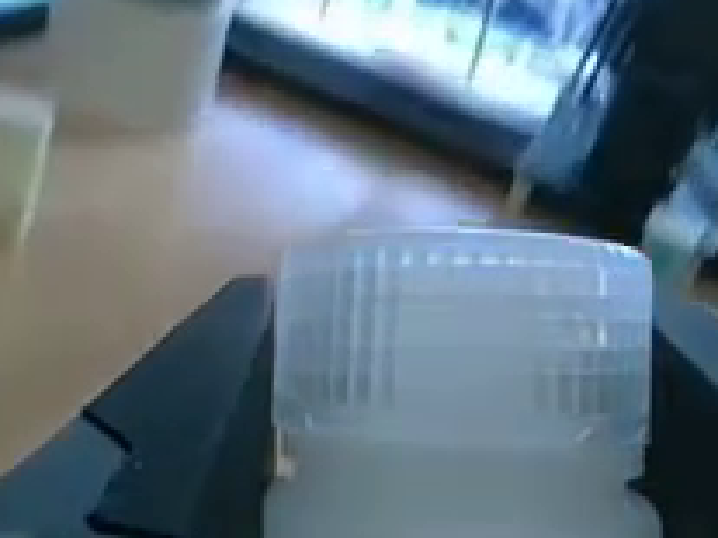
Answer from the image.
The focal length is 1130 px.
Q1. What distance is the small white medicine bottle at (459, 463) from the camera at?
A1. That's 84 mm.

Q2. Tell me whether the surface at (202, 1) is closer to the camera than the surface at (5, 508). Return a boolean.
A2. False

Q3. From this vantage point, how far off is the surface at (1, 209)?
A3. Somewhere near 468 mm.

